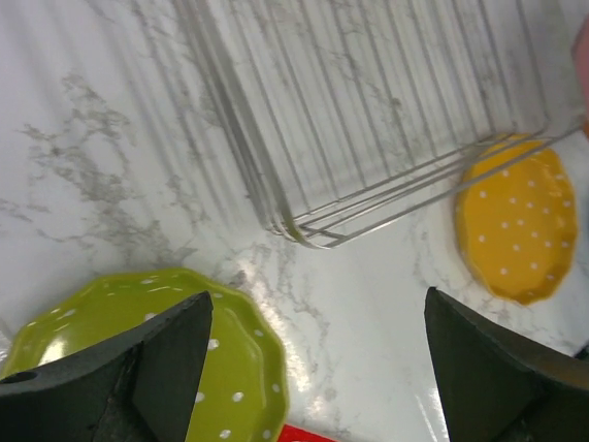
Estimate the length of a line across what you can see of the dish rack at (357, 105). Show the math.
True size ≈ 31.2 cm
Edges: (222, 123), (579, 123)
Size in the image = 579 − 222 = 357 px
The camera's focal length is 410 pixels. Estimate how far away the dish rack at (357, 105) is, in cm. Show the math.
Depth = focal length × true size ÷ size in the image = 410 × 31.2 ÷ 357 = 35.8 cm
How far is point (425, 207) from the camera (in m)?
0.416
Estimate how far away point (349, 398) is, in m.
0.372
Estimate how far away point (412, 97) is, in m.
0.410
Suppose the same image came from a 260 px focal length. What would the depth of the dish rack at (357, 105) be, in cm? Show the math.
Depth = focal length × true size ÷ size in the image = 260 × 31.2 ÷ 357 = 22.7 cm
